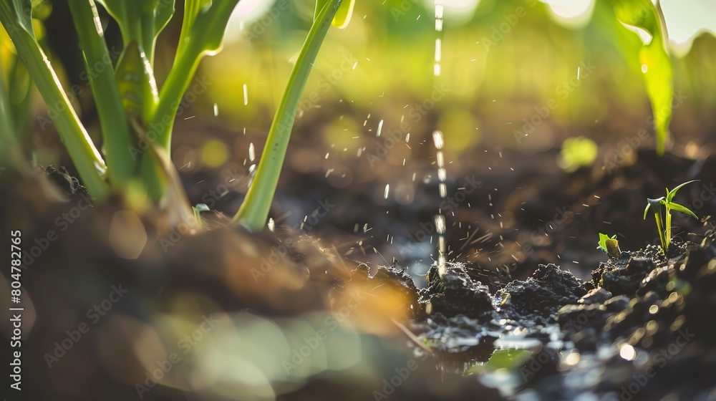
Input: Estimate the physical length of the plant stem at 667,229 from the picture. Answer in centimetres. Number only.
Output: 2.6
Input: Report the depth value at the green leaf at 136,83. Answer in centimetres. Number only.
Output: 29.3
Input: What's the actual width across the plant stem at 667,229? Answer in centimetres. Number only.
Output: 0.3
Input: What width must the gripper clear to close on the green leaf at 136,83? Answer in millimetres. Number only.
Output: 17
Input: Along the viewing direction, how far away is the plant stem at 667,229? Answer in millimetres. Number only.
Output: 326
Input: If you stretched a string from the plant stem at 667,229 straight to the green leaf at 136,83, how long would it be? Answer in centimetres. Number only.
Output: 27.6
